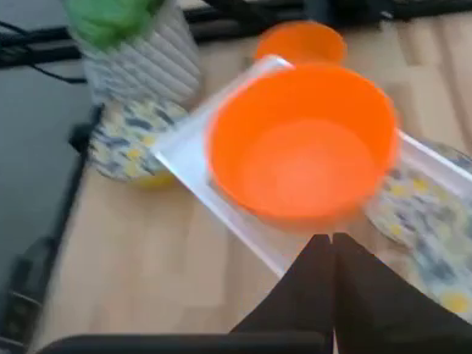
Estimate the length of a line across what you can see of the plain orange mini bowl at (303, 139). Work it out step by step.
Real size ≈ 11.5 cm
Edges: (231, 99), (377, 186)
Apparent size = sqrt((377 - 231)^2 + (186 - 99)^2) = 170 px
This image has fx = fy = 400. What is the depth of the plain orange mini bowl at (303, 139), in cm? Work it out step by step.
Distance = focal length * real size / apparent size = 400 * 11.5 / 170 = 27.1 cm
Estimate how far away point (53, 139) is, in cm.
167.8
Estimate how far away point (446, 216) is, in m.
0.186
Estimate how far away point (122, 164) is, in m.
0.478
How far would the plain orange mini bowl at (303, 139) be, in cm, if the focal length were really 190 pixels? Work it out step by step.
Distance = focal length * real size / apparent size = 190 * 11.5 / 170 = 12.9 cm
